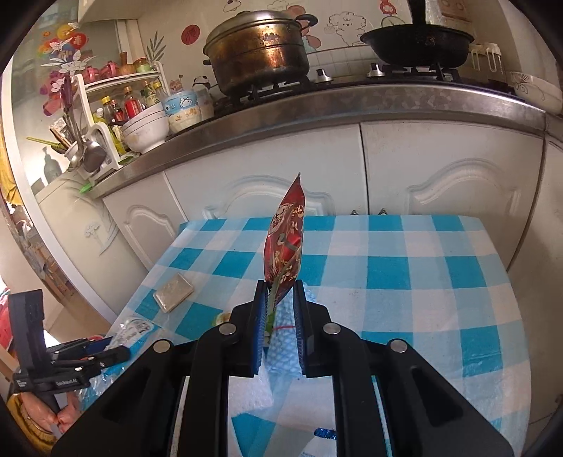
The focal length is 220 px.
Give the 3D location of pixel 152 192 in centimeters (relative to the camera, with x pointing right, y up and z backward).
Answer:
(-33.9, 10.5, -48.5)

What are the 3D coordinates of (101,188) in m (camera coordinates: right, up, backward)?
(-0.594, 0.144, -0.513)

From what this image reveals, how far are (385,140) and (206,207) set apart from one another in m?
0.387

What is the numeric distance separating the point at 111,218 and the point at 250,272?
762mm

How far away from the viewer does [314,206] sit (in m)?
0.395

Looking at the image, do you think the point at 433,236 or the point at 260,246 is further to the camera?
the point at 260,246

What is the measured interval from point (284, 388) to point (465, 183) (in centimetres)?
41.0

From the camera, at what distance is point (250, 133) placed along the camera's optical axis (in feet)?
1.026

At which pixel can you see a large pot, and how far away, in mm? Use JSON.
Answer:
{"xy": [257, 49], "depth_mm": 356}

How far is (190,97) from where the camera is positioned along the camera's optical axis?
51.4 centimetres

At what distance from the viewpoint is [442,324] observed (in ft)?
0.564

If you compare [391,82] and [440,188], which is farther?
[440,188]

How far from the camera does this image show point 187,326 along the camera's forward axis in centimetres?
25.5

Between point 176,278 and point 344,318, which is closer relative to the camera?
point 344,318

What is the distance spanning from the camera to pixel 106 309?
60.2 cm

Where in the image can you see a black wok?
(419, 39)

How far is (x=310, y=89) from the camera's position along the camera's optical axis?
27.3 centimetres

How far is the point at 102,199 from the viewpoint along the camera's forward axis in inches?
22.77

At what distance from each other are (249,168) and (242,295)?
224 millimetres

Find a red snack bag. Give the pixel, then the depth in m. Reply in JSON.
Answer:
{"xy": [286, 246], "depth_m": 0.117}
